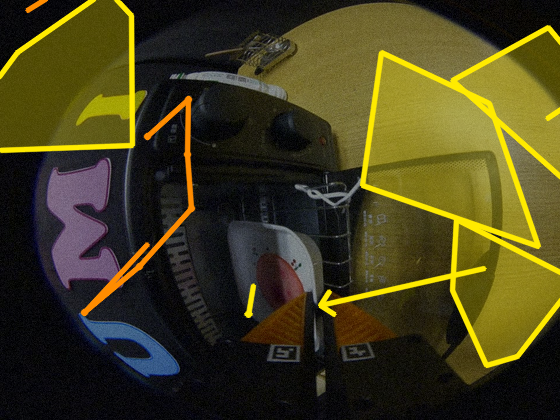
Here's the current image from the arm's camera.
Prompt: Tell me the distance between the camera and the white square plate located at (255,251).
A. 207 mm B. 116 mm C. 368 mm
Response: A. 207 mm

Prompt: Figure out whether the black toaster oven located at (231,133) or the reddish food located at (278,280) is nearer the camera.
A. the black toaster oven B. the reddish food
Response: A. the black toaster oven

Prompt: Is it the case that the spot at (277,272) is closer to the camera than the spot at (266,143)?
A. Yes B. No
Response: B. No

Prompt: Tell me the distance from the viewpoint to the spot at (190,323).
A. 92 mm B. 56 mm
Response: A. 92 mm

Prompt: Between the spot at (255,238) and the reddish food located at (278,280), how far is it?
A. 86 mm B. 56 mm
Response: B. 56 mm

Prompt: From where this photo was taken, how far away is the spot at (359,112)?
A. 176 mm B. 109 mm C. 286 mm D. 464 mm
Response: A. 176 mm

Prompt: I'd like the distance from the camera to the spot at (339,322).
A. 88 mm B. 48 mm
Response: A. 88 mm

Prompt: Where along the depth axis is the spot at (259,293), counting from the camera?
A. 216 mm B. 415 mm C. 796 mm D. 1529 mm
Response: A. 216 mm

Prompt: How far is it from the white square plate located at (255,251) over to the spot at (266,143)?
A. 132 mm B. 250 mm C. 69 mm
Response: A. 132 mm

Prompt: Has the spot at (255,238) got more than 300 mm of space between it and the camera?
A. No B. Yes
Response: A. No

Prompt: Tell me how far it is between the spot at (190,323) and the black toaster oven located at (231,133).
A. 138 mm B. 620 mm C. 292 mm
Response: A. 138 mm

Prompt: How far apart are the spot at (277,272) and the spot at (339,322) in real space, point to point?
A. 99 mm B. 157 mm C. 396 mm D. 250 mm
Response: A. 99 mm

